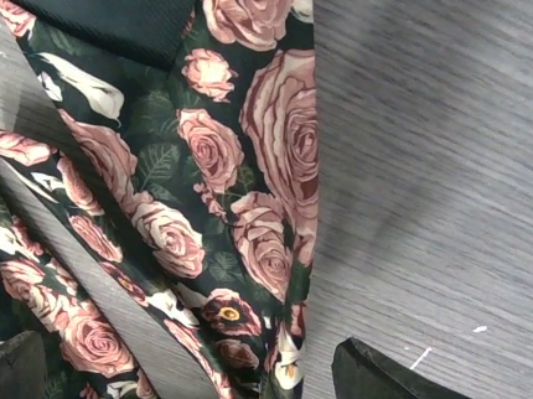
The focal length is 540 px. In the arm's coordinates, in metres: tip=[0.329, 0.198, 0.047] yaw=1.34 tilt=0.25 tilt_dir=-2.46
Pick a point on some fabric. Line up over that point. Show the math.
Fabric: pixel (187, 206)
Spot straight below the gripper: (205, 274)
Error right in the image: about -0.006 m
Error up in the image: about 0.024 m
Image right, in the arm's axes = (cos(yaw), sin(yaw)) = (cos(1.34), sin(1.34)) = (0.229, 0.973)
Image up, in the arm's axes = (-sin(yaw), cos(yaw)) = (-0.973, 0.229)
Move = error right * image right + error up * image up = -0.006 * (0.229, 0.973) + 0.024 * (-0.973, 0.229) = (-0.025, 0.000) m
Goal = tip + move = (0.329, 0.198) + (-0.025, 0.000) = (0.304, 0.198) m
Length of the move = sqrt((-0.025)^2 + 0.000^2) = 0.025 m
Lined up before moving (within 0.02 m)? 0.025 >= 0.02, so no
